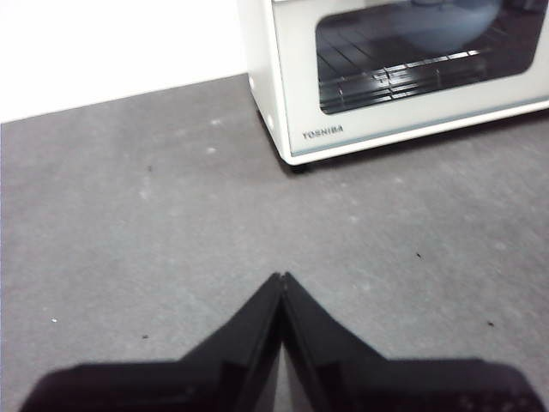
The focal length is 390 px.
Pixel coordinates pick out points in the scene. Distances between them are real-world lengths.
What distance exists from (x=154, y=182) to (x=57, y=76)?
0.332m

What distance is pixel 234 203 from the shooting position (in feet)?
1.312

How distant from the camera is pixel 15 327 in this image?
304mm

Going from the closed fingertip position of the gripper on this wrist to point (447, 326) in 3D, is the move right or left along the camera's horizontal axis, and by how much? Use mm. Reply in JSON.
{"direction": "right", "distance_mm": 111}

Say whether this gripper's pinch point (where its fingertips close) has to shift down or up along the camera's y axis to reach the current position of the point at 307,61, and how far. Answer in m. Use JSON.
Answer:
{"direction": "up", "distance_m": 0.153}

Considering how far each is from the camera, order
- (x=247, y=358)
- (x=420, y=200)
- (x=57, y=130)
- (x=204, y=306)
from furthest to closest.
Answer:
(x=57, y=130)
(x=420, y=200)
(x=204, y=306)
(x=247, y=358)

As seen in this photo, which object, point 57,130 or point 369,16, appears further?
point 57,130

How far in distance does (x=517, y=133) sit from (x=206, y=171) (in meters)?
0.355

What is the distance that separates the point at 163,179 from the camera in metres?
0.452

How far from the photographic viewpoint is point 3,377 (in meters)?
0.270

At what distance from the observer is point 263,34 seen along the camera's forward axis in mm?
336

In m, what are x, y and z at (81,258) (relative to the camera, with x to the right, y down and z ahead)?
(-0.184, 0.048, 0.359)

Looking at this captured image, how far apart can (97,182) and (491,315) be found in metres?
0.426

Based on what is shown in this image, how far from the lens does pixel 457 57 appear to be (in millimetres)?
376

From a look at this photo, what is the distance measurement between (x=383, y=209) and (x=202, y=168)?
0.714 feet

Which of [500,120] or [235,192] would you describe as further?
[500,120]

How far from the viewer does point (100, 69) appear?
0.641 metres

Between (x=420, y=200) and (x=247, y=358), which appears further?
(x=420, y=200)

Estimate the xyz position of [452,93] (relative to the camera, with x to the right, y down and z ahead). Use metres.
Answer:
(0.171, -0.112, 0.391)

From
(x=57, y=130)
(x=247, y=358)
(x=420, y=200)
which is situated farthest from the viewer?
(x=57, y=130)

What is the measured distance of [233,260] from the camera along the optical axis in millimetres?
335

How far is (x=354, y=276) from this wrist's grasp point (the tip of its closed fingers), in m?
0.184

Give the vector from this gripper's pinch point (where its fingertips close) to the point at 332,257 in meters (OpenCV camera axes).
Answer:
(0.043, 0.016, 0.191)

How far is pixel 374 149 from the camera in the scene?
1.470 ft

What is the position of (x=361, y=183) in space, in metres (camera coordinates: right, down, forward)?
(0.083, -0.024, 0.401)

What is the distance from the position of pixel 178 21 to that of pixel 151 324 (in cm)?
51.9

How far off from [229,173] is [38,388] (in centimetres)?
39.8
